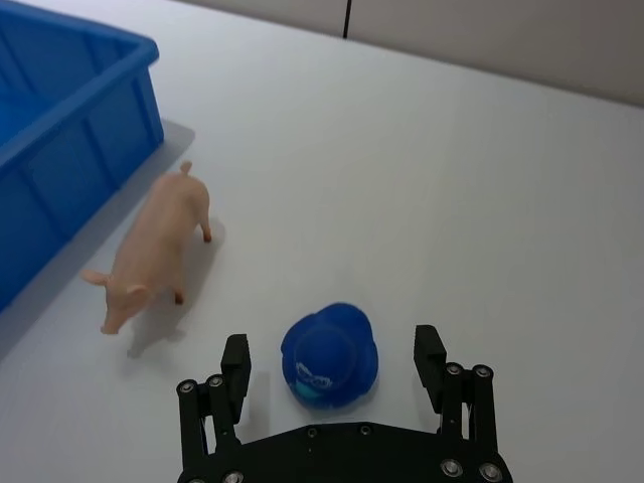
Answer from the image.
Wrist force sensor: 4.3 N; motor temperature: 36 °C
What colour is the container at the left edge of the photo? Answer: The container is blue.
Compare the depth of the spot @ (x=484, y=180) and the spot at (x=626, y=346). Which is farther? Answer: The spot @ (x=484, y=180).
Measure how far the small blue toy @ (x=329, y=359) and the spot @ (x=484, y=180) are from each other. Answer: Around 20.6 centimeters.
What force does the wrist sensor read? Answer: The wrist force sensor reads 4.3 N.
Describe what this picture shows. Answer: A black gripper is positioned around a small rounded blue object on a white surface, with a pink toy pig and part of a blue bin to the left.
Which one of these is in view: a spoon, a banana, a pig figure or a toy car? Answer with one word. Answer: Pig
